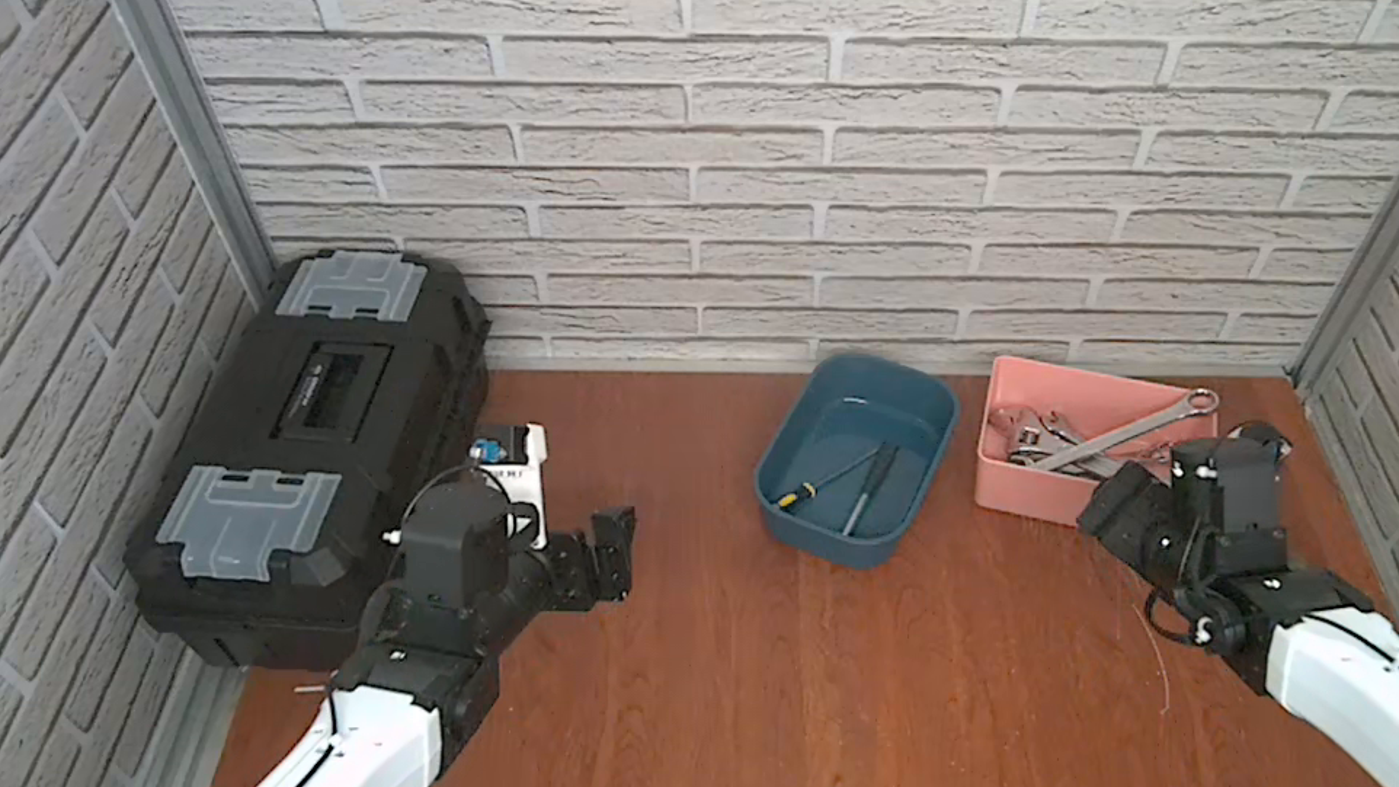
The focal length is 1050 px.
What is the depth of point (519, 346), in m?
1.250
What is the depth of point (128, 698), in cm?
93.7
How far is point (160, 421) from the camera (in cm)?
97.3
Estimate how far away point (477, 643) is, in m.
0.662
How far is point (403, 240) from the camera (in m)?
1.140
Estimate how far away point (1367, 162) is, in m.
1.056
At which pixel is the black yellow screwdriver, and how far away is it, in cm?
(803, 489), 110.4 cm
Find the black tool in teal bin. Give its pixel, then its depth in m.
(871, 457), 1.145 m
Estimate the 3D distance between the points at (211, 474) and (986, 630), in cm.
71.1
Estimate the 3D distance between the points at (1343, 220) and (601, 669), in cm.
89.4
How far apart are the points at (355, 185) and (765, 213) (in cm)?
42.3
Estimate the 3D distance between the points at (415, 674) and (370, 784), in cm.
8.7
